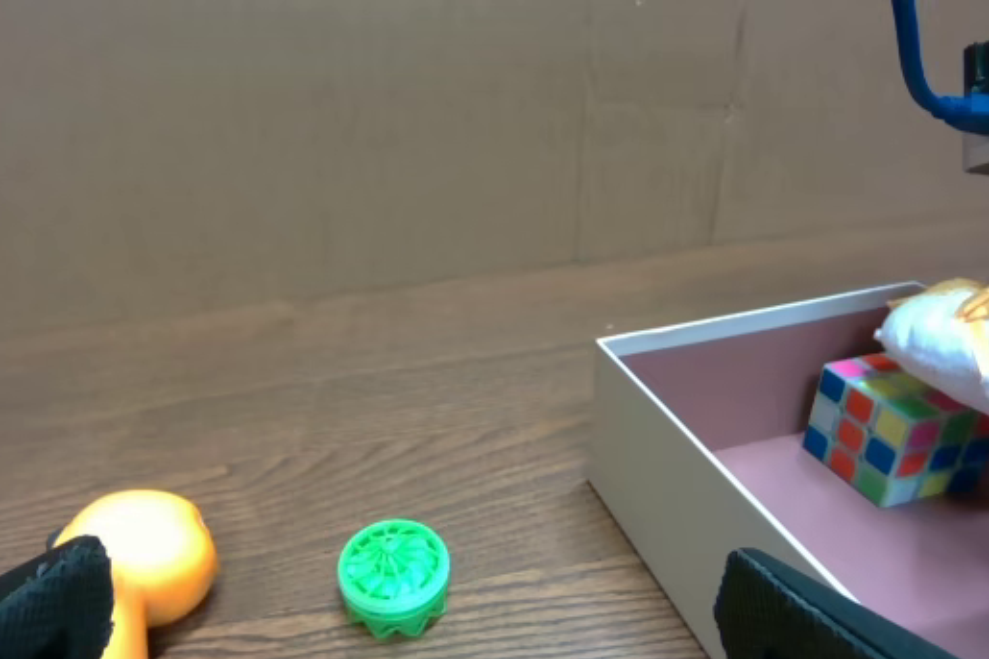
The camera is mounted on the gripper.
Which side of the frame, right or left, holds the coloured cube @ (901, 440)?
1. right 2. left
1
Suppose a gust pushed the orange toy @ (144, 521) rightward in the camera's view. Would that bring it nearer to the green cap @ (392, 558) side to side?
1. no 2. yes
2
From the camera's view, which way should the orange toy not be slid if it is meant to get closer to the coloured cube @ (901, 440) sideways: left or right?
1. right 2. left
2
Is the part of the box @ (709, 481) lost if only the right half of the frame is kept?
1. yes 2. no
2
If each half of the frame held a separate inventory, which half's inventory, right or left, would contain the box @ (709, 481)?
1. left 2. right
2
